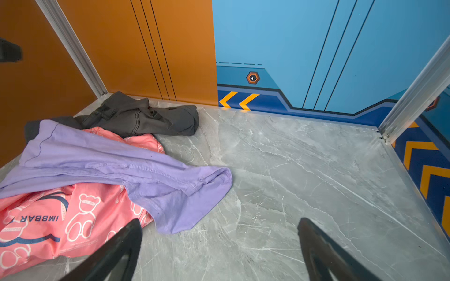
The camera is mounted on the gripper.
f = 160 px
The left/right gap between the gripper fingers and the coral-pink printed garment at 64,220 measures 25 cm to the left.
In the gripper's forward direction, the gap from the tips to the coral-pink printed garment at 64,220 measures 11 cm.
Measured sideways from the fingers, the position of the lilac cloth at 69,156 is 31 cm to the left.
